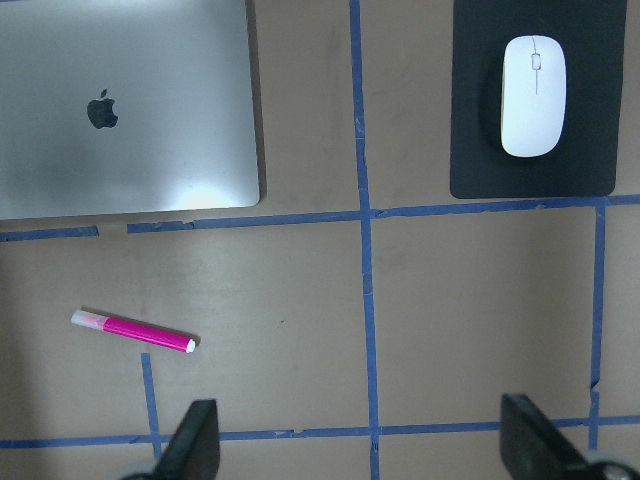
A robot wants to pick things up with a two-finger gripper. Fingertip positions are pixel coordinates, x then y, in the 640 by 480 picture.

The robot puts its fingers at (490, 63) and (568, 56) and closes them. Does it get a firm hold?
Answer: Yes

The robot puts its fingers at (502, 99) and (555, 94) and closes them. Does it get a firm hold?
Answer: No

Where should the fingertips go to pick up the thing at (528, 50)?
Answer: [[487, 97], [570, 96]]

